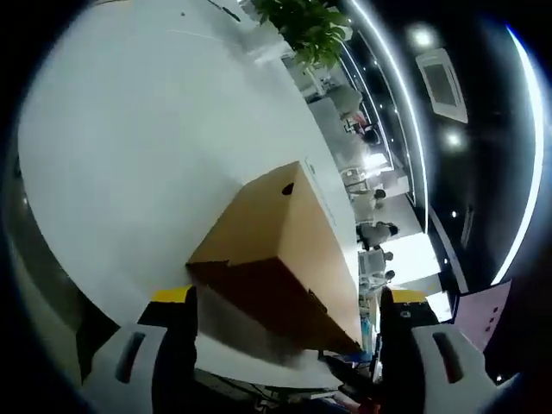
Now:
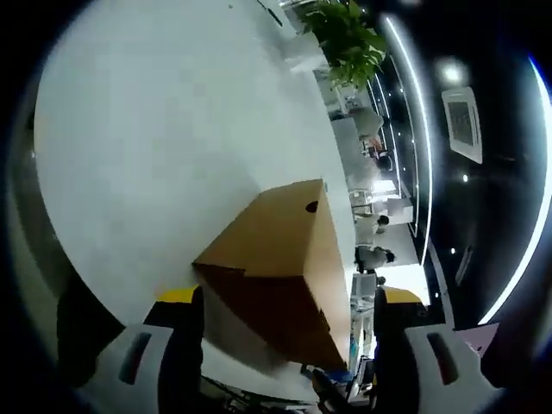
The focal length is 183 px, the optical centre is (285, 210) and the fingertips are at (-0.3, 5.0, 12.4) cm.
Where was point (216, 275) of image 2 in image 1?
[211, 274]
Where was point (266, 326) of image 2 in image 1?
[270, 316]
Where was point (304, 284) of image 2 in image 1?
[282, 264]
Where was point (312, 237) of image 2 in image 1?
[289, 218]
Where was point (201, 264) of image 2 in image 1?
[193, 263]
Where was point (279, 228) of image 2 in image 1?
[259, 213]
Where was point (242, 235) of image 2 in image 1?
[228, 229]
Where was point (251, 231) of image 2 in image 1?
[235, 223]
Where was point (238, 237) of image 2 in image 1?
[225, 231]
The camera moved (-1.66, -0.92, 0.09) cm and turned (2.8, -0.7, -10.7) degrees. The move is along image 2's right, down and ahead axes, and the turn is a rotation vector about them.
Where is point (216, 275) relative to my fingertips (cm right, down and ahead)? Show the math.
Same point in image 1: (211, 274)
Lens distortion: too large to triangulate
Estimated depth ≈ 14.1 cm
Right of the camera ≈ -5.8 cm
Down from the camera ≈ 5.5 cm
Offset = (right, down, depth) - fingertips = (-5.8, 5.5, 14.1) - (-0.3, 5.0, 12.4) = (-5.5, 0.5, 1.7) cm
Between the fingers? no
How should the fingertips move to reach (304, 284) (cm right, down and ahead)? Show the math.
Same point in image 1: (282, 264)
Lens distortion: small
Without the rotation = (282, 264) rotated by (-2.8, 0.7, 10.7) degrees = (273, 272)
Shift in x = 273 - 304 = -31 px
Pixels from centre = 273 - 285 = -12 px
Depth = (focal length · move right - pixels from centre · move ahead) / shift = (183 · (-1.66) - (-12) · 0.09) / (-31) = (-303.78 - (-1.08)) / (-31) = -302.7 / (-31) = 9.8 cm
Right of the camera ≈ 1.1 cm
Down from the camera ≈ 4.2 cm
Offset = (right, down, depth) - fingertips = (1.1, 4.2, 9.8) - (-0.3, 5.0, 12.4) = (1.4, -0.8, -2.6) cm
Between the fingers? maybe
